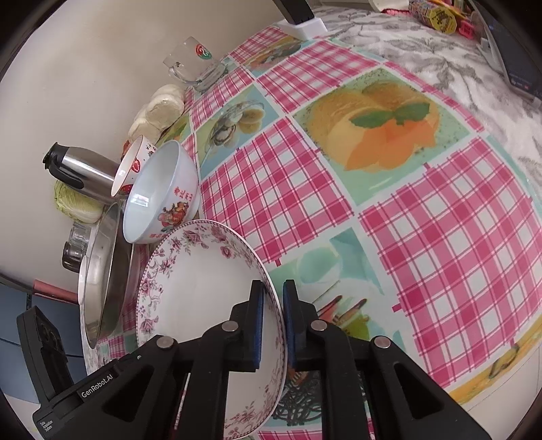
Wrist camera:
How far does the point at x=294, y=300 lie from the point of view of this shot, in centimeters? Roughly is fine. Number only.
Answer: 10
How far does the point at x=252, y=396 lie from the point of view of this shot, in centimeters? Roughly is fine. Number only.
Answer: 10
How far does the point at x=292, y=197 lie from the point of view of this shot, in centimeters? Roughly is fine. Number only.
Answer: 15
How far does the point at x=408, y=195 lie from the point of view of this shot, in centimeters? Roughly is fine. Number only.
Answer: 11
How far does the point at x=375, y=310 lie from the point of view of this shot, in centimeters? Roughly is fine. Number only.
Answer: 10
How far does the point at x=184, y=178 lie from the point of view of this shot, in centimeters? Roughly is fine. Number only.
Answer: 16
